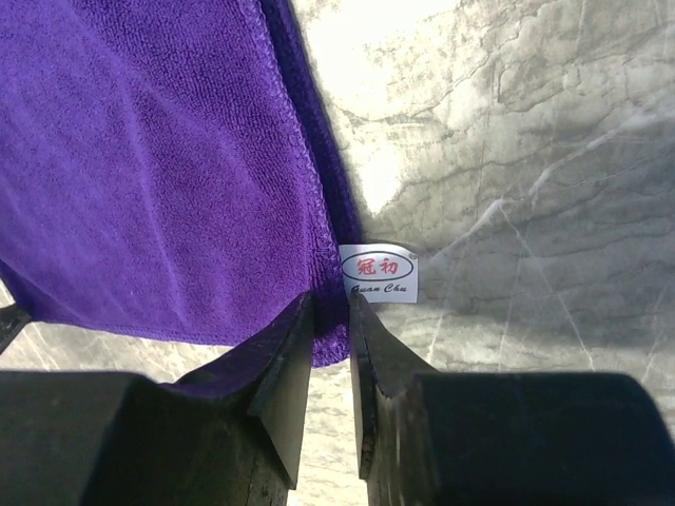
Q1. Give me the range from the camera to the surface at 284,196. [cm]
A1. Roughly 14.6 centimeters.

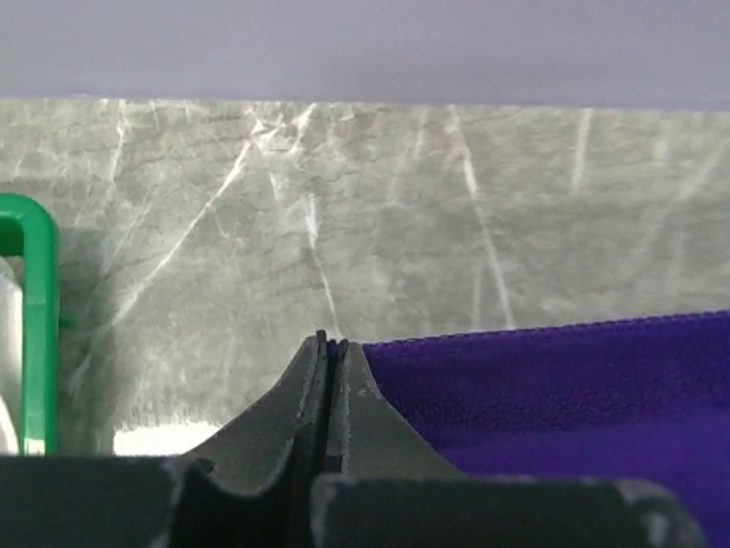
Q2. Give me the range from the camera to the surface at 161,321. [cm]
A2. Roughly 32.1 centimeters.

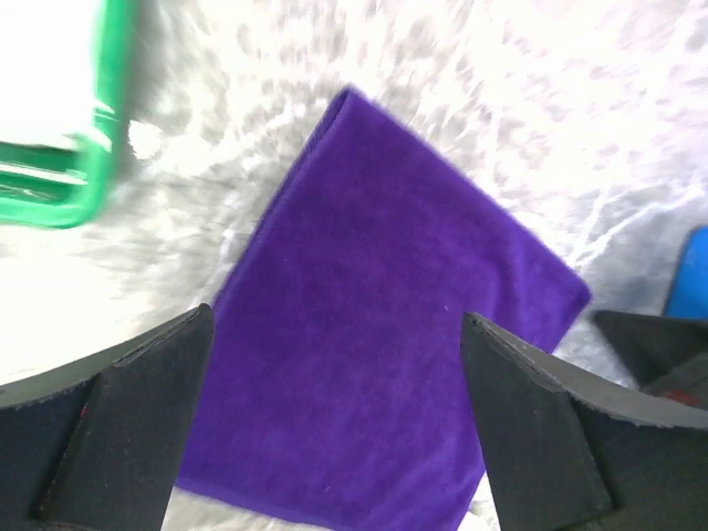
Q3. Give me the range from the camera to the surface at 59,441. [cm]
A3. Roughly 7.3 centimeters.

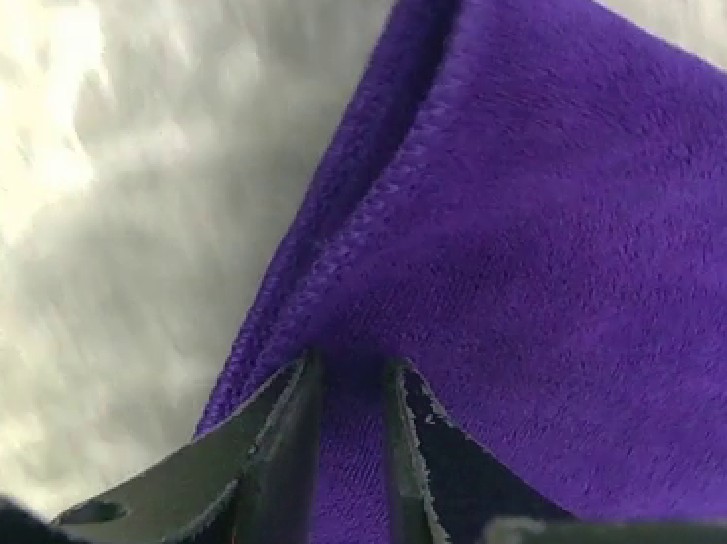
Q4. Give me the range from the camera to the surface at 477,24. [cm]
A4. Roughly 12.6 centimeters.

